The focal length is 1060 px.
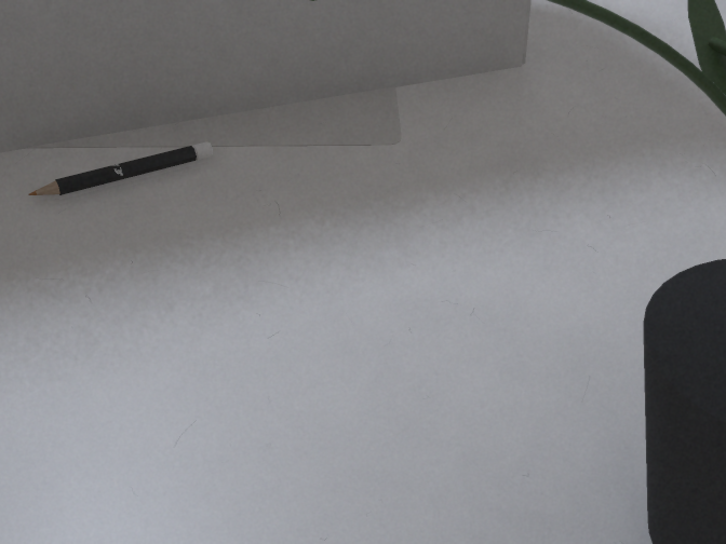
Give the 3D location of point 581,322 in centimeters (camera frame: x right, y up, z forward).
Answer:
(11.0, -2.5, 53.2)

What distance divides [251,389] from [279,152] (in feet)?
0.739

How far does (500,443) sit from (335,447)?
0.236 ft

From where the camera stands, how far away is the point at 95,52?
66.2 cm

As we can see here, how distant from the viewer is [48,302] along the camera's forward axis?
0.546 metres

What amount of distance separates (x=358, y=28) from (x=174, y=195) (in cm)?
18.3

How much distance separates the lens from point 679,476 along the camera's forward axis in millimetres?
367

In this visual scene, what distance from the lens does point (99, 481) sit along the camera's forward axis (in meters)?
0.445

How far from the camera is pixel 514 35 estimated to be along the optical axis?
768 millimetres

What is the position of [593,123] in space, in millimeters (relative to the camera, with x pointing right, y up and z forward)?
(155, 100, 710)

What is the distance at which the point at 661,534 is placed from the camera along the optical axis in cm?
40.0

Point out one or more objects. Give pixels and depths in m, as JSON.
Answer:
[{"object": "pencil", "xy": [125, 170], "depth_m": 0.643}]

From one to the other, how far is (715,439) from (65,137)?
0.481m

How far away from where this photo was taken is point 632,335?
0.523 metres

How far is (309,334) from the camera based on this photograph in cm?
52.5
